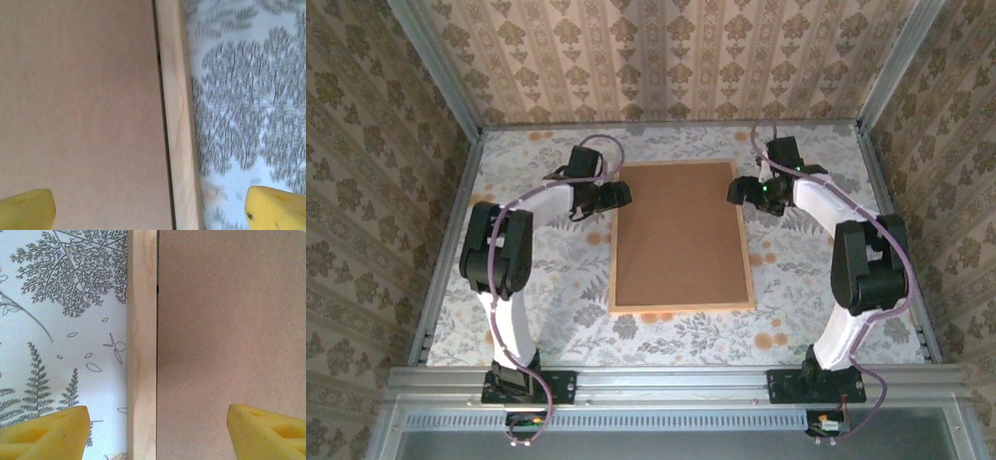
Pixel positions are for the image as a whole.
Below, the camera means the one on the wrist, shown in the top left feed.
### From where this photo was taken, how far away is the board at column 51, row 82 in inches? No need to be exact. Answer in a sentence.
The depth at the board at column 51, row 82 is 8 inches.

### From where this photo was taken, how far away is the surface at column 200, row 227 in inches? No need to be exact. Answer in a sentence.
The depth at the surface at column 200, row 227 is 7 inches.

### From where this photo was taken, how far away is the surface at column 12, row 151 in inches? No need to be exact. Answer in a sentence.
The depth at the surface at column 12, row 151 is 9 inches.

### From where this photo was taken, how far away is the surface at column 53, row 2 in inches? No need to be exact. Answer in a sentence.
The depth at the surface at column 53, row 2 is 8 inches.

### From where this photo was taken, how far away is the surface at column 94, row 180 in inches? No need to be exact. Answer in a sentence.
The depth at the surface at column 94, row 180 is 8 inches.

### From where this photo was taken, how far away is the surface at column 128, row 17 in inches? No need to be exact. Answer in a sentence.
The depth at the surface at column 128, row 17 is 7 inches.

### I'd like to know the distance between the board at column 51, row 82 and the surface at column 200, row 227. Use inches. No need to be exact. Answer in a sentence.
Measured in 3D, the distance from the board at column 51, row 82 to the surface at column 200, row 227 is 6 inches.

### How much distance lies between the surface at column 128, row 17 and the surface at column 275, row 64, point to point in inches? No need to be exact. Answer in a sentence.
The vector from the surface at column 128, row 17 to the surface at column 275, row 64 has a length of 4 inches.

